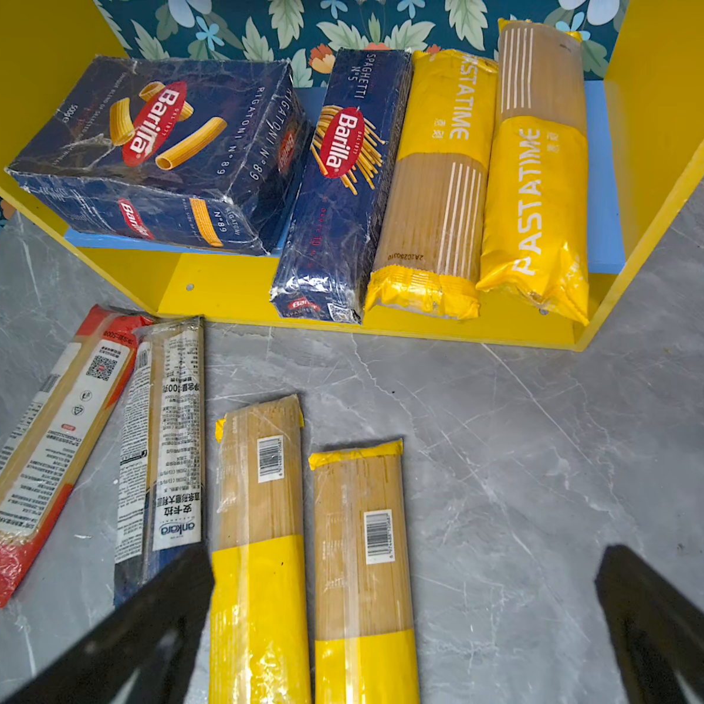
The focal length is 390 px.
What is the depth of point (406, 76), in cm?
36.7
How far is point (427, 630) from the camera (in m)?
0.331
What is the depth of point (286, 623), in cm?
31.9
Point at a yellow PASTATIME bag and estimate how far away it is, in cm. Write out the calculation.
Pixel: (535, 245)
Endpoints: (486, 213), (586, 223)
Size in pixels = √((586 − 486)² + (223 − 213)²) = 100 px
Actual size ≈ 6.6 cm
Distance from the camera = focal length × actual size ÷ size in pixels = 390 × 6.6 ÷ 100 = 25.7 cm
